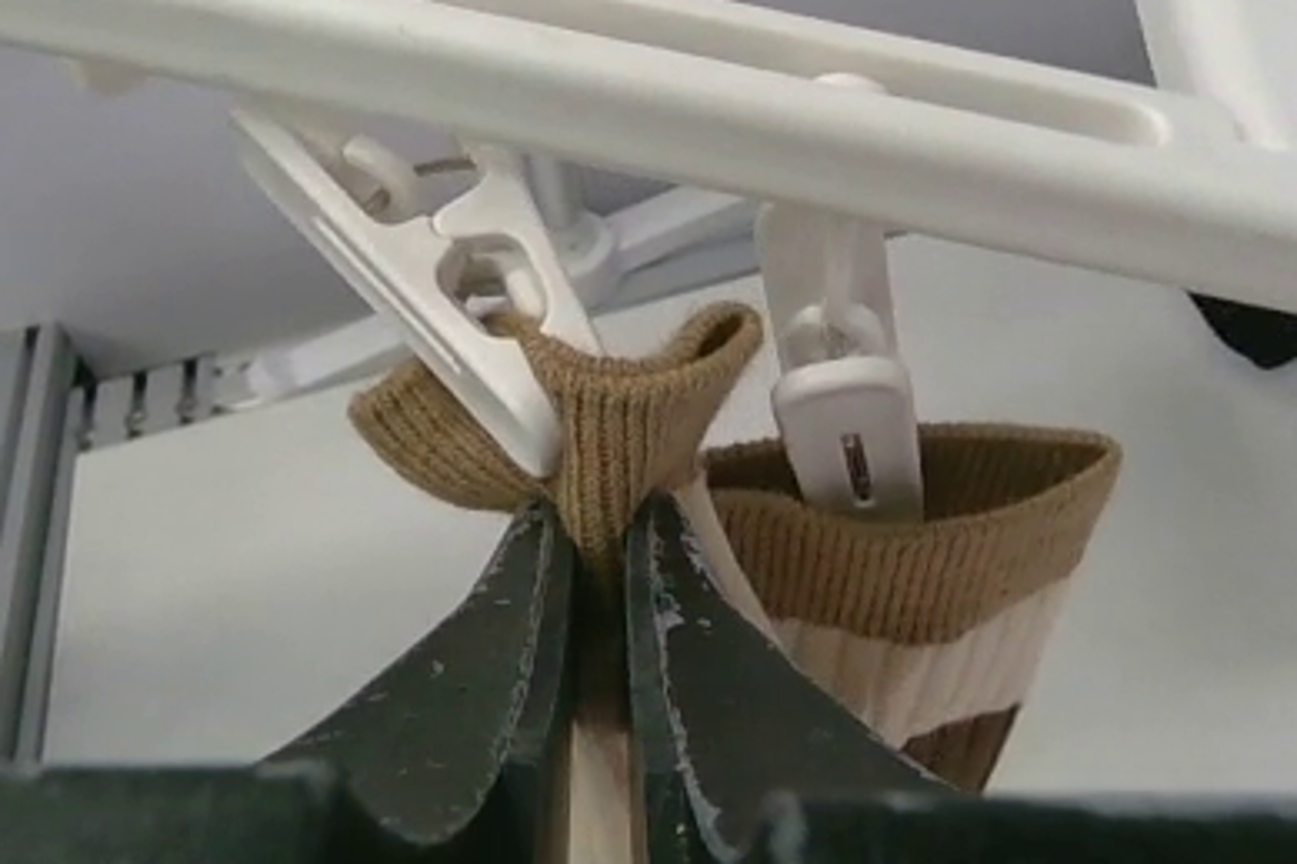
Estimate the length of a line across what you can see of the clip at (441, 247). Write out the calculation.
Physical span ≈ 2.1 cm
Endpoints: (376, 308), (523, 172)
Apparent span = √((523 - 376)² + (308 - 172)²) = 200 px
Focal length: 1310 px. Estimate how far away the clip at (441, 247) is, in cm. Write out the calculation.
Distance from the camera = focal length · physical span / apparent span = 1310 · 2.1 / 200 = 13.8 cm
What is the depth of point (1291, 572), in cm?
54.0
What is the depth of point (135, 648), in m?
0.60
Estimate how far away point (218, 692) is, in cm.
58.3
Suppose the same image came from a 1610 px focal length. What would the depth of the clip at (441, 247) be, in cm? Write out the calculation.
Distance from the camera = focal length · physical span / apparent span = 1610 · 2.1 / 200 = 16.9 cm
